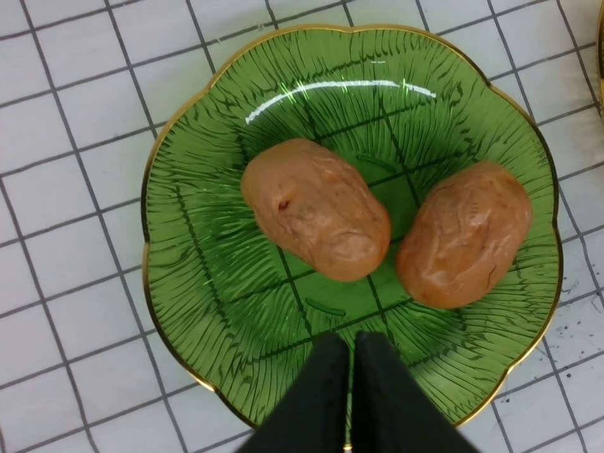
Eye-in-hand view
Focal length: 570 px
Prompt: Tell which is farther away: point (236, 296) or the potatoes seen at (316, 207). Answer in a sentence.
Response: In this photo, of point (236, 296) and the potatoes seen at (316, 207), the more distant one is point (236, 296).

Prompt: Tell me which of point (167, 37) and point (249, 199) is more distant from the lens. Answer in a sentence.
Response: Given point (167, 37) and point (249, 199), the farther one from the lens is point (167, 37).

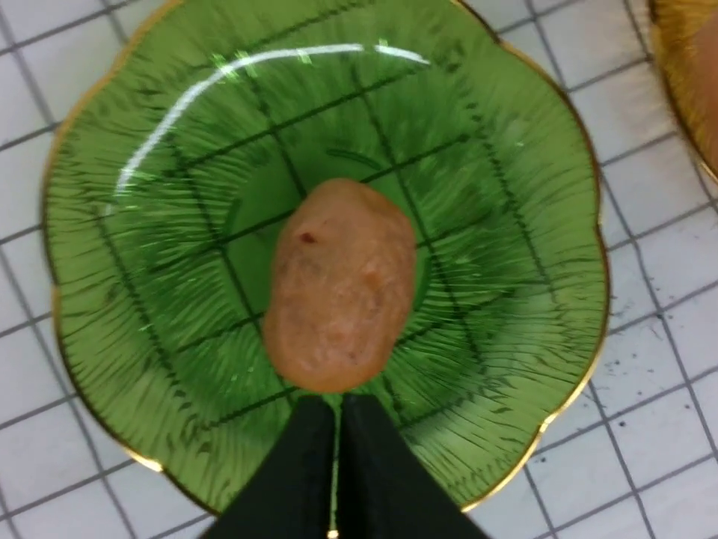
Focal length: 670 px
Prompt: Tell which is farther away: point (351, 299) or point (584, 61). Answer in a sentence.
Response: In this photo, of point (351, 299) and point (584, 61), the more distant one is point (584, 61).

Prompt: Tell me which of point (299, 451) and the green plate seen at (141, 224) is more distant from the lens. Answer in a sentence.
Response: Given point (299, 451) and the green plate seen at (141, 224), the farther one from the lens is the green plate seen at (141, 224).

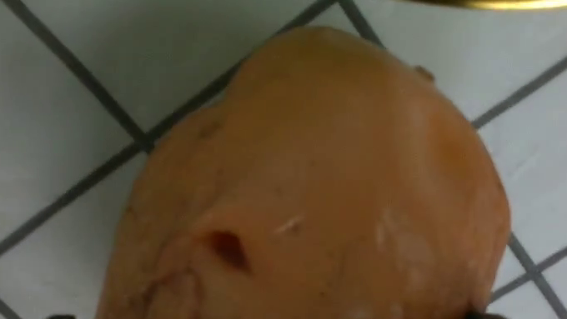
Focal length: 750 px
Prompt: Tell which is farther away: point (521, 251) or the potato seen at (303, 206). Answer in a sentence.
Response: In this photo, of point (521, 251) and the potato seen at (303, 206), the more distant one is point (521, 251).

